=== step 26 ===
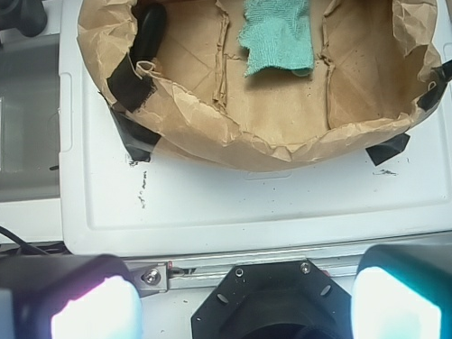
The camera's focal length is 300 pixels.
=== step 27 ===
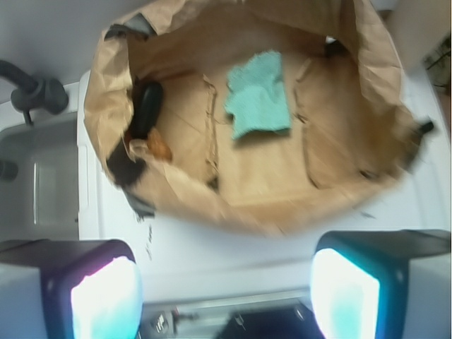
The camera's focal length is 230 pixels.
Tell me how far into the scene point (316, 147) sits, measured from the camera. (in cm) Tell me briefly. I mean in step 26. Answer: The camera is 17.3 cm from point (316, 147).
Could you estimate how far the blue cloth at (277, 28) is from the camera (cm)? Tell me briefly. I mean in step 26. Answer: The depth is 27.8 cm.
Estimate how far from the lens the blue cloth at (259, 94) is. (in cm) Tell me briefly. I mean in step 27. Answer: The camera is 25.8 cm from the blue cloth at (259, 94).
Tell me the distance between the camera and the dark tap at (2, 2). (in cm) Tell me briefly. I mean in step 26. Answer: Around 27.4 cm.
